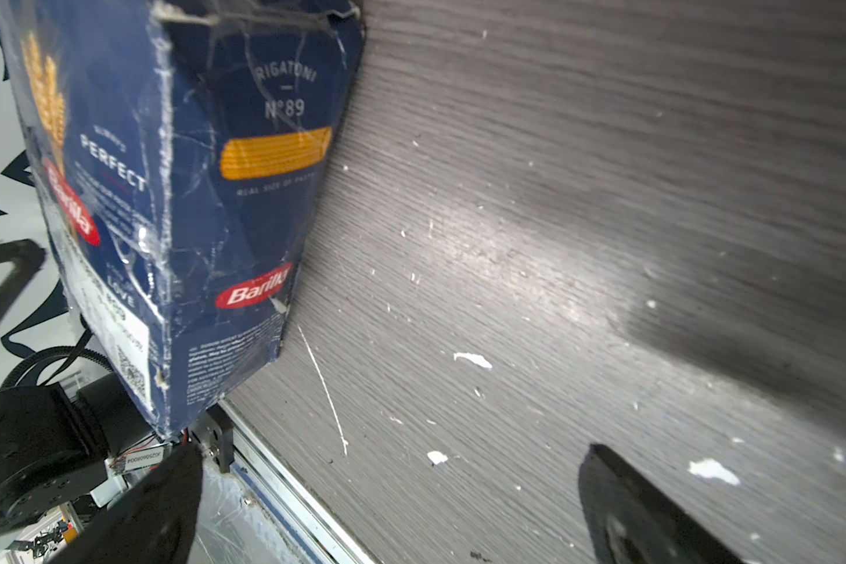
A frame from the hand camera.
Prompt: how much do i slide the jaws over and up or down so they're lined up on the slim barilla box at pixel (181, 51)
Response: 5.3 centimeters left, 8.4 centimeters up

Prompt: Is the slim barilla box at pixel (181, 51) beyond where the jaws end up after a 5 centimeters advance along their pointing direction?
Response: no

